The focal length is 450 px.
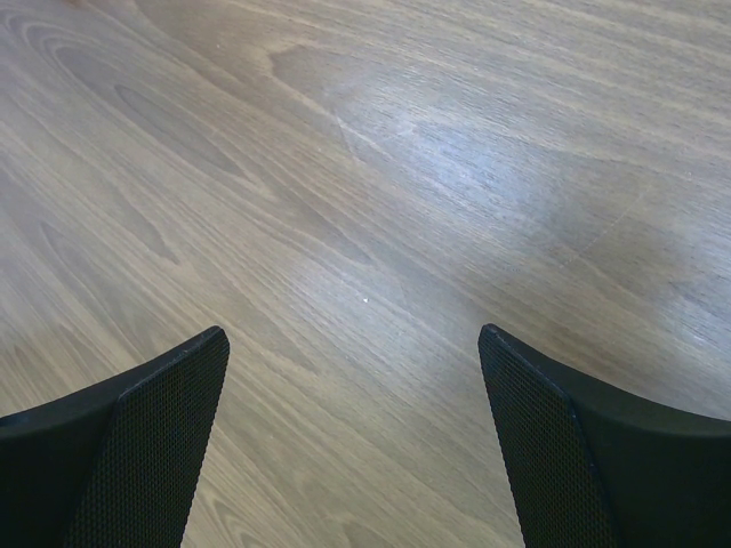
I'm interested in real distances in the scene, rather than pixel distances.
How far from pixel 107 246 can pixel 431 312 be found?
10.93 inches

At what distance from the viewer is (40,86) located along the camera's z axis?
396mm

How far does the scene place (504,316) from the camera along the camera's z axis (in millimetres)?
206

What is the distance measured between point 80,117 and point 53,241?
11.4cm

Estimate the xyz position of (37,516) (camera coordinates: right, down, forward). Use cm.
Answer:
(-4.9, 3.5, 6.5)

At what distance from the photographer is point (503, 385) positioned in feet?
0.404

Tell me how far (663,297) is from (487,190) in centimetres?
8.4

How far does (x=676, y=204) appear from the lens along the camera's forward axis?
17.1 cm

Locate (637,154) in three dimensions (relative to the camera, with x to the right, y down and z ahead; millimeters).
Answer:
(107, -48, 176)

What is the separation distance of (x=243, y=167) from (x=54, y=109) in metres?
0.238

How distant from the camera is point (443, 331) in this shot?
0.220 meters

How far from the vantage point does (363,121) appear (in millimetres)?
236

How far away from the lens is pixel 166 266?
321 millimetres

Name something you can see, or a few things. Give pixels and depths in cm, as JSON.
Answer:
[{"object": "wooden table", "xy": [377, 171], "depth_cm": 23.4}]

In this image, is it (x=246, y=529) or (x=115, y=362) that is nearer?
(x=246, y=529)

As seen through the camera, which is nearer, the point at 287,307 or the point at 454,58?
the point at 454,58

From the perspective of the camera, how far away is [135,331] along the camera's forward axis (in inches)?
13.53

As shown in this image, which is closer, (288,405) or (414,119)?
(414,119)
